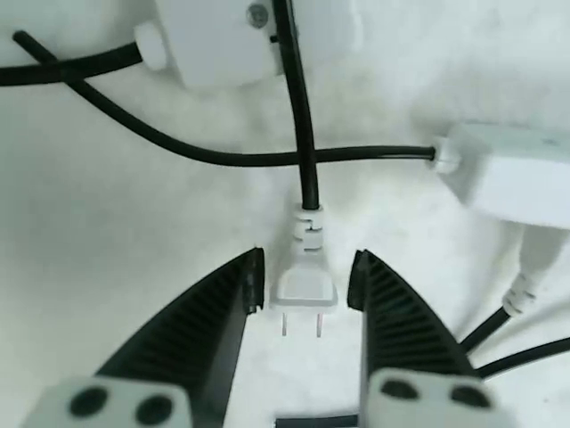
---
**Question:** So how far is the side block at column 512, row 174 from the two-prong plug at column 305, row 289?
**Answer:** 6.7cm.

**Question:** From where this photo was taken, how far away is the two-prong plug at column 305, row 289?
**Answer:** 12.8cm.

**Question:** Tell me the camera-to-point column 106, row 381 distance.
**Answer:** 7.4cm.

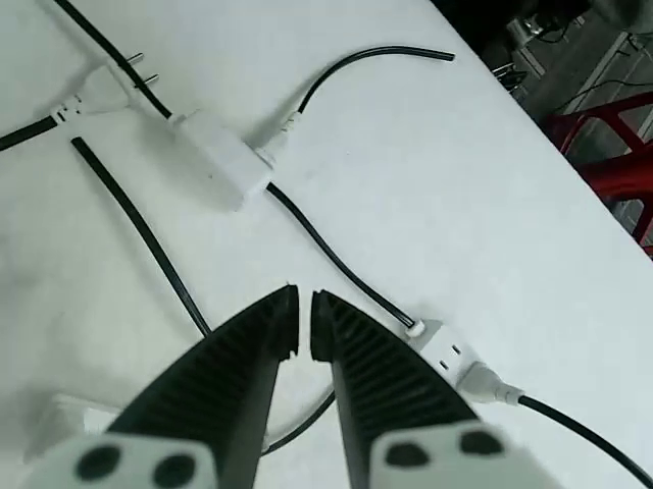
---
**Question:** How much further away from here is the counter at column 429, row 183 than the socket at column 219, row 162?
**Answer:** 6.3cm.

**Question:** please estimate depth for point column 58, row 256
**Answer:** 22.7cm.

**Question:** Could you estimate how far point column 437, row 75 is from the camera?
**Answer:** 31.0cm.

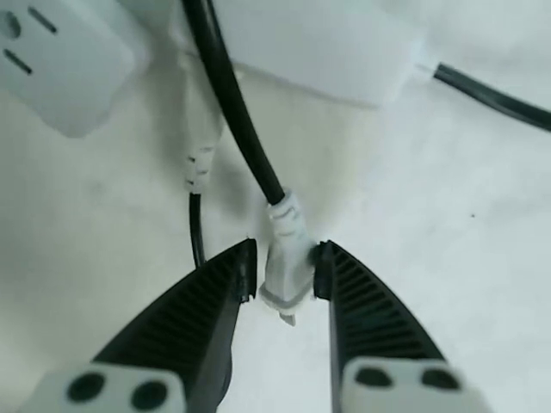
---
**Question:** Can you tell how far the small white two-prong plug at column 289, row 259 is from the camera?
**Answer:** 12.6cm.

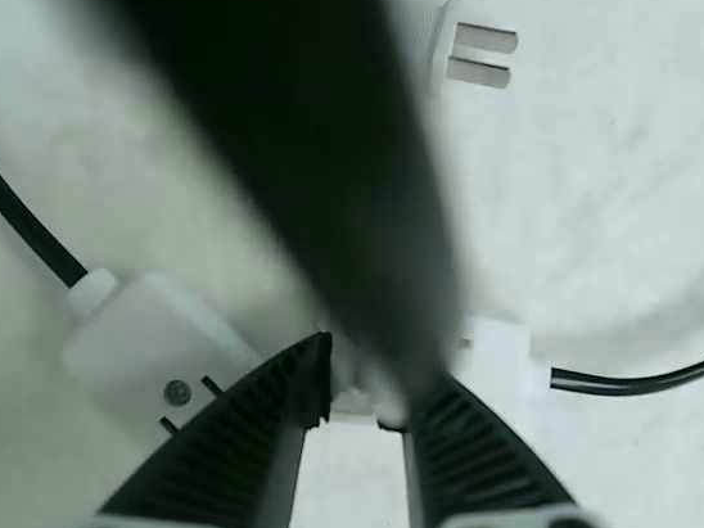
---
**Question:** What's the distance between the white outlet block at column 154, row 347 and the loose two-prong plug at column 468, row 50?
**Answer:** 9.2cm.

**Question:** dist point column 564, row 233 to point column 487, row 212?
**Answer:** 1.8cm.

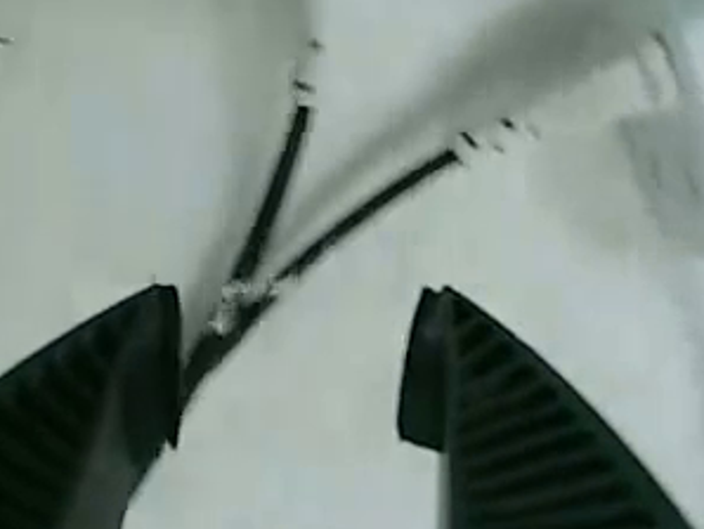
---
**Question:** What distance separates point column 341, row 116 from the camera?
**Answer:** 20.0cm.

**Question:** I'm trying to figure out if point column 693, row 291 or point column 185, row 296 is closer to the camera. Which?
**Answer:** Point column 185, row 296.

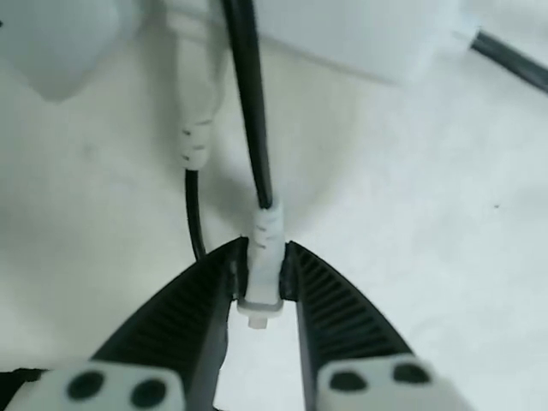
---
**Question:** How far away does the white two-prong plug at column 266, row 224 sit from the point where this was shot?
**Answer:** 11.8cm.

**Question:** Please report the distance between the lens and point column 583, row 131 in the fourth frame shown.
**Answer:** 12.9cm.

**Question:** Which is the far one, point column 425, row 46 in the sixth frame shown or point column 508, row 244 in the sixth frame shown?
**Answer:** Point column 508, row 244 in the sixth frame shown.

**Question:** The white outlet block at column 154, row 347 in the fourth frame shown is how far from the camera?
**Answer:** 12.4cm.

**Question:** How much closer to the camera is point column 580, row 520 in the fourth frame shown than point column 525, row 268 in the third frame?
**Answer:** 5.8cm.

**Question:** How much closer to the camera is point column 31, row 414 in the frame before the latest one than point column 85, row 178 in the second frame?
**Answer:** 13.1cm.

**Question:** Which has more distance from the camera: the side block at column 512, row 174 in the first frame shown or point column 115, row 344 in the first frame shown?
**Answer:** Point column 115, row 344 in the first frame shown.

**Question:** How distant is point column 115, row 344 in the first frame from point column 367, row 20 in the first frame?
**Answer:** 14.7cm.

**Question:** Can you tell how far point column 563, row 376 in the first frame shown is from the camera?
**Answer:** 16.5cm.

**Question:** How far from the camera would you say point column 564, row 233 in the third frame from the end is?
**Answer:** 13.1cm.

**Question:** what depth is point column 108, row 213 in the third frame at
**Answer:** 13.1cm.

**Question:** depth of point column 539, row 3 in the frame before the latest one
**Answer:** 20.7cm.

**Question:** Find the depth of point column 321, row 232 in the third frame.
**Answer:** 13.1cm.

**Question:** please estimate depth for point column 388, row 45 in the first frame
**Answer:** 12.0cm.

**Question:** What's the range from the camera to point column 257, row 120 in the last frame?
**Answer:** 9.5cm.

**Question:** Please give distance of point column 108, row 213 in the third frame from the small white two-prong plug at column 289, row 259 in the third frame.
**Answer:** 6.2cm.

